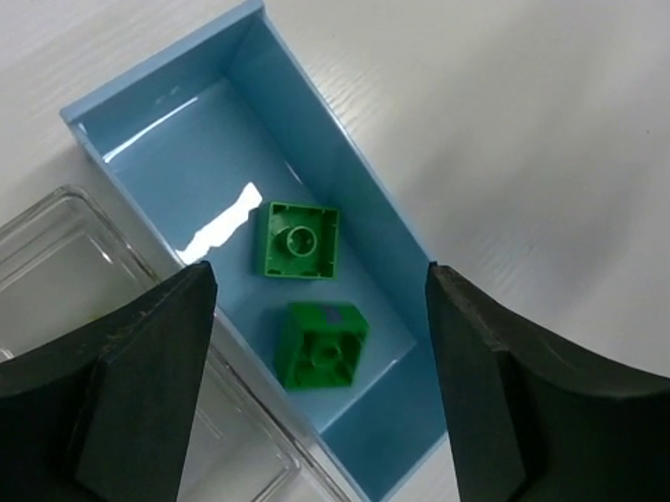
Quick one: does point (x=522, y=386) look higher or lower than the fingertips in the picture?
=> lower
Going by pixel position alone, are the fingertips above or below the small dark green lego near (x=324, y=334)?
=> above
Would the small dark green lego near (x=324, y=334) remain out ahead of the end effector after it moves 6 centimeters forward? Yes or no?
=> no
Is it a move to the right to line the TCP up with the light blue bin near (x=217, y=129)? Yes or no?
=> no
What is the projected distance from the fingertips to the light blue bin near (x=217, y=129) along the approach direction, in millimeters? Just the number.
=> 104
